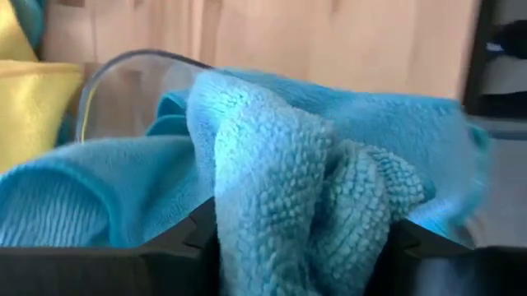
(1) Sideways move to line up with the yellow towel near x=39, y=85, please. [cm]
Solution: 14.6 centimetres to the left
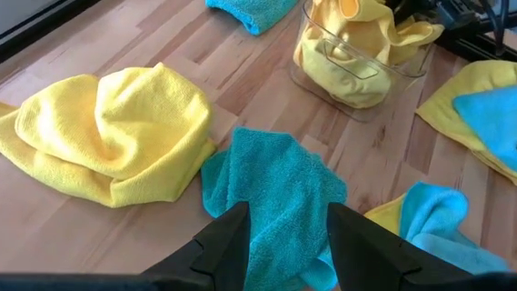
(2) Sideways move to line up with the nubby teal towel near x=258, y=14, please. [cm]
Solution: 2.3 centimetres to the left
